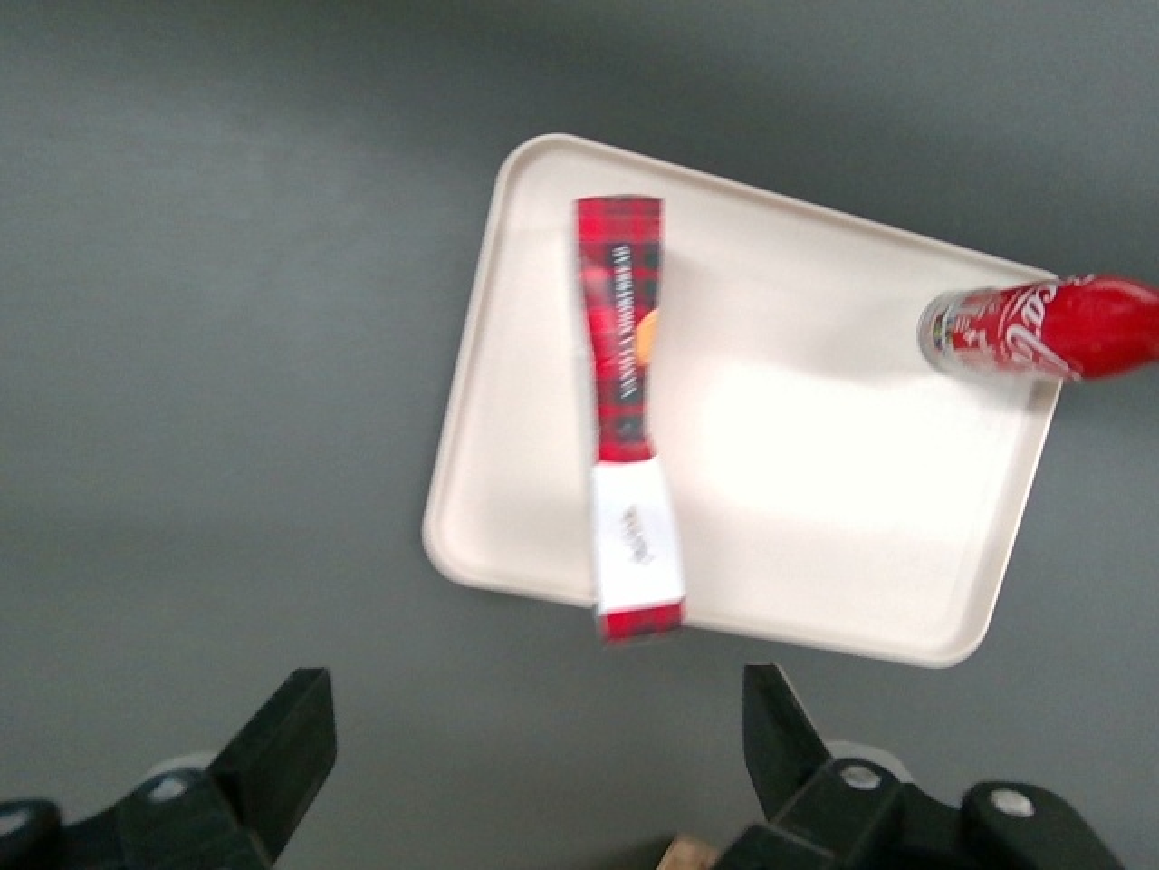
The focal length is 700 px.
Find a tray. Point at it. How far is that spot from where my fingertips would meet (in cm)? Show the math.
Where the fingertips would meet: at (532, 669), depth ≈ 16.3 cm
Tray: at (852, 481), depth ≈ 45.2 cm
Forward = object depth - fingertip depth = 45.2 - 16.3 = 28.9 cm
Right of the fingertips ≈ 18.5 cm
Down from the fingertips ≈ -2.9 cm
Straight-line distance = sqrt(forward^2 + right^2 + down^2) = sqrt(28.9^2 + 18.5^2 + (-2.9)^2) = 34.4 cm
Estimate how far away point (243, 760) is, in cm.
11.4
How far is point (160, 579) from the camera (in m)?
0.407
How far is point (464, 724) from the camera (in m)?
0.444
